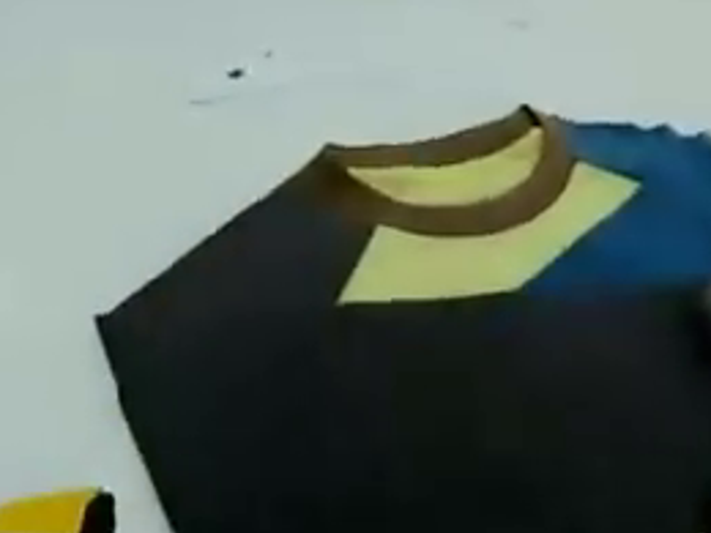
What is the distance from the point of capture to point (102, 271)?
0.242 m

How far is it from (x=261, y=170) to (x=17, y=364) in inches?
6.23

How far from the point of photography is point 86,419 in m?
0.191

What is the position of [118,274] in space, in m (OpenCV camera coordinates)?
(-0.105, 0.004, 0.242)

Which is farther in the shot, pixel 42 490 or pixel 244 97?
pixel 244 97

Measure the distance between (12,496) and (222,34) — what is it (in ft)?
1.209

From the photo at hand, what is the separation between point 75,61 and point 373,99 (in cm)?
23.3

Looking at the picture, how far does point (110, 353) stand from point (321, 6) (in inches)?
15.13

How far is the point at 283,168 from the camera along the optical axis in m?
0.302

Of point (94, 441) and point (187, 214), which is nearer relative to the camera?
point (94, 441)

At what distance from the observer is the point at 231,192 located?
286 mm

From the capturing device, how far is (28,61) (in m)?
0.384

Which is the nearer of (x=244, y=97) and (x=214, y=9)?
(x=244, y=97)

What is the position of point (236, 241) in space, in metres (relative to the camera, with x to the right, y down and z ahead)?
(-0.052, -0.010, 0.250)

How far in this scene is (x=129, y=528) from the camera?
163mm

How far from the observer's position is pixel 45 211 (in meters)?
0.266

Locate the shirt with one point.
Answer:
(474, 427)

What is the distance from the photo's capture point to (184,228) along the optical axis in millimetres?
265
